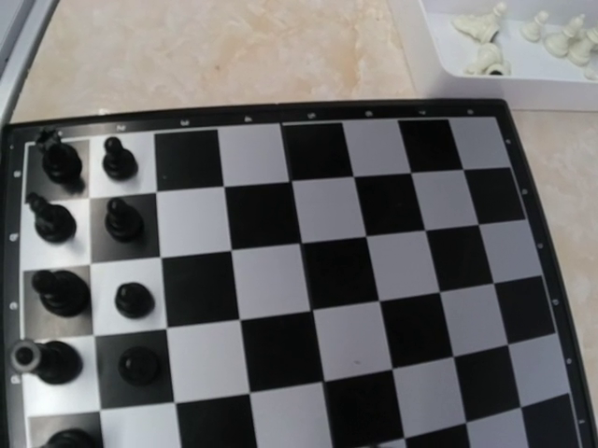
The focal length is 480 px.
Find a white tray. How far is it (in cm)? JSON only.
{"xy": [545, 81], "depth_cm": 25.9}
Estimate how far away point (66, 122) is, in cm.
22.1
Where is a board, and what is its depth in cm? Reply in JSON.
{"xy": [346, 261], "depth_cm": 22.0}
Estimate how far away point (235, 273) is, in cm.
21.0
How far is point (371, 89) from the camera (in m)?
0.275
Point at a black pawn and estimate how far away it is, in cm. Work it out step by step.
Pixel: (119, 162)
Edges: (102, 166), (130, 152)
Apparent span = √((130 - 102)² + (166 - 152)²) = 31 px
Real span ≈ 1.4 cm
Distance = focal length · real span / apparent span = 480 · 1.4 / 31 = 21.7 cm
